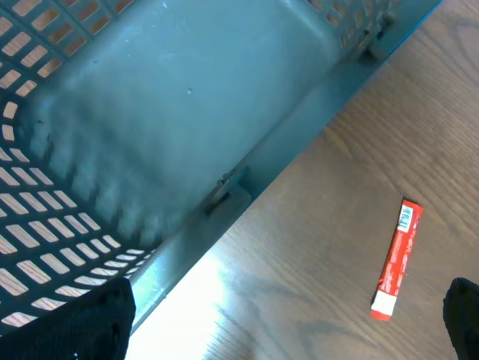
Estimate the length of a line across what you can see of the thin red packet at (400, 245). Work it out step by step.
Real size ≈ 16.1 cm
Opposite edges: (378, 319), (414, 203)
Size in the image = sqrt((414 - 378)^2 + (319 - 203)^2) = 121 px
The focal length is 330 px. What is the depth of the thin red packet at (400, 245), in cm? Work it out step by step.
Distance = focal length * real size / size in the image = 330 * 16.1 / 121 = 43.9 cm
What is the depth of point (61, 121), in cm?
39.8
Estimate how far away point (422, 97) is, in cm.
45.3
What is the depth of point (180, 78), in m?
0.42
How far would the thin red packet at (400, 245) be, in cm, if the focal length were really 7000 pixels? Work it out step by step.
Distance = focal length * real size / size in the image = 7000 * 16.1 / 121 = 931.4 cm
